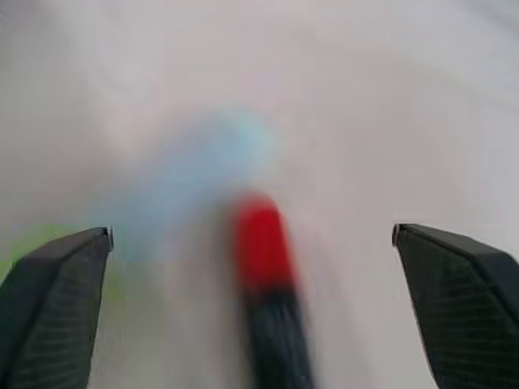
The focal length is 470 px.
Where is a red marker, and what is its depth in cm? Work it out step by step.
Pixel: (264, 277)
Endpoints: (249, 349), (305, 341)
Apparent size = √((305 − 249)² + (349 − 341)²) = 57 px
Physical size ≈ 1.7 cm
Depth = focal length × physical size ÷ apparent size = 470 × 1.7 ÷ 57 = 14.0 cm
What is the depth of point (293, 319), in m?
0.143
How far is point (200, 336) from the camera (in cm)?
14.2
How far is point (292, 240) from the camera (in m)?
0.164
